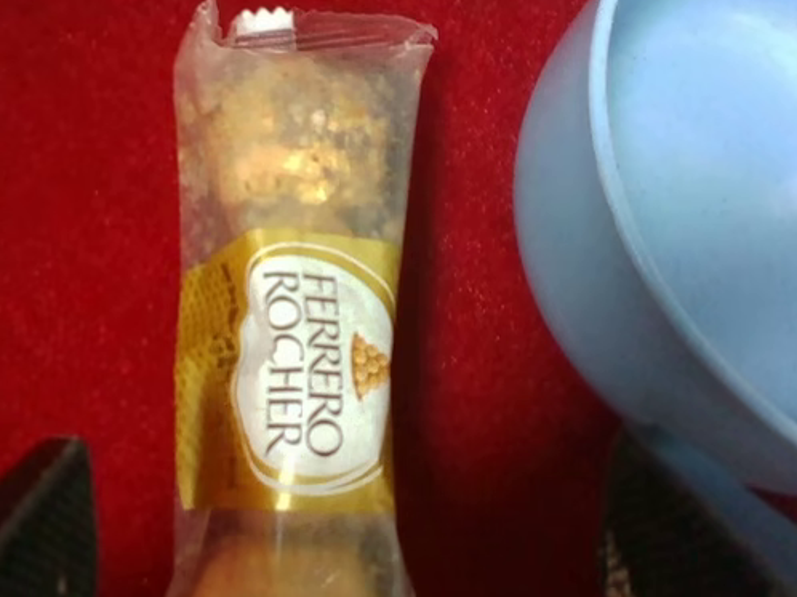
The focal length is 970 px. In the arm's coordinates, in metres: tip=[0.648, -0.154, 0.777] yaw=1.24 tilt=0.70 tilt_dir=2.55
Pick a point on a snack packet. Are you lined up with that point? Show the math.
Snack packet: at (288, 352)
Going straight down, the gripper lands at: (316, 501)
Error right in the picture ≈ -0.004 m
Error up in the picture ≈ 0.022 m
Picture right, in the arm's axes = (cos(yaw), sin(yaw)) = (cos(1.24), sin(1.24)) = (0.325, 0.946)
Picture up, in the arm's axes = (-sin(yaw), cos(yaw)) = (-0.946, 0.325)
Move = error right × picture right + error up × picture up = -0.004 × (0.325, 0.946) + 0.022 × (-0.946, 0.325) = (-0.022, 0.003) m
Target = tip + move = (0.648, -0.154) + (-0.022, 0.003) = (0.626, -0.151) m
Length of the move = √((-0.022)² + 0.003²) = 0.022 m
Lined up (within 0.02 m)? 0.022 ≥ 0.02, so no
